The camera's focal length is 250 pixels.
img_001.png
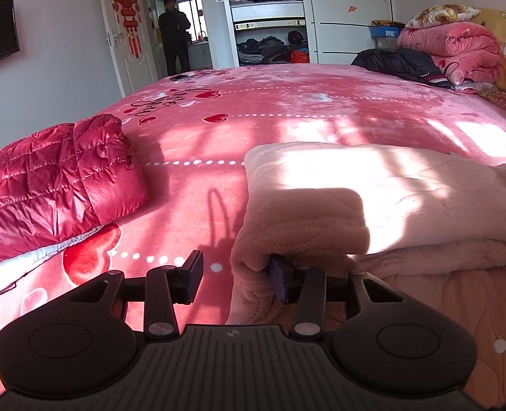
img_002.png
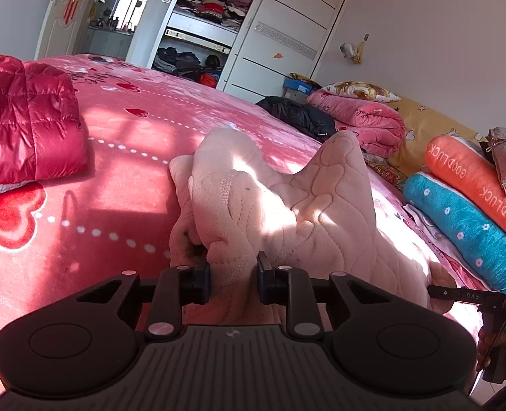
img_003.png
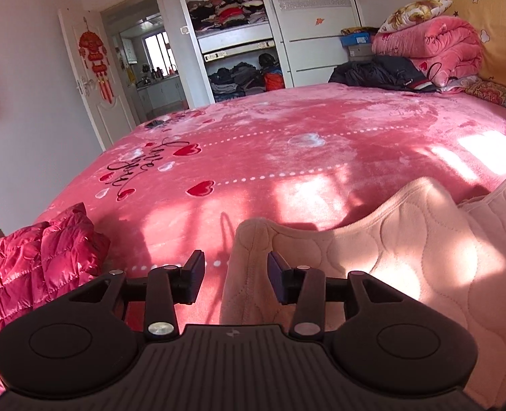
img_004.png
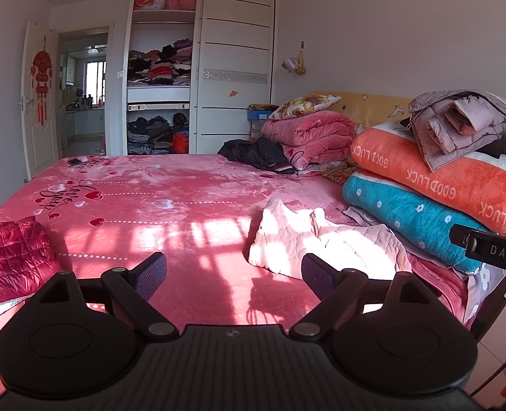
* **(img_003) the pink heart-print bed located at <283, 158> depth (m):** 0.5
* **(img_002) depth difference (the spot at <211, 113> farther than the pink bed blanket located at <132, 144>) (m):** 0.3
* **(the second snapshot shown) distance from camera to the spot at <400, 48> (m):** 1.4
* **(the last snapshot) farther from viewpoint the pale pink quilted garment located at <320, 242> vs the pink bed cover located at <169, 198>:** pink bed cover
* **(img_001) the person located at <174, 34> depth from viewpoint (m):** 2.7
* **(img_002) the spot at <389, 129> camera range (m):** 1.2
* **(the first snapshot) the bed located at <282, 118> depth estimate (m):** 0.5
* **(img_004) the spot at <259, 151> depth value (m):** 1.5
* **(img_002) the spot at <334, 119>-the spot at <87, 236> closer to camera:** spot at <87, 236>
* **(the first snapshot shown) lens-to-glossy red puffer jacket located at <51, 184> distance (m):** 0.2
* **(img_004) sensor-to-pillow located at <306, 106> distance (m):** 1.4
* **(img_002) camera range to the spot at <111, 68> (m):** 0.8
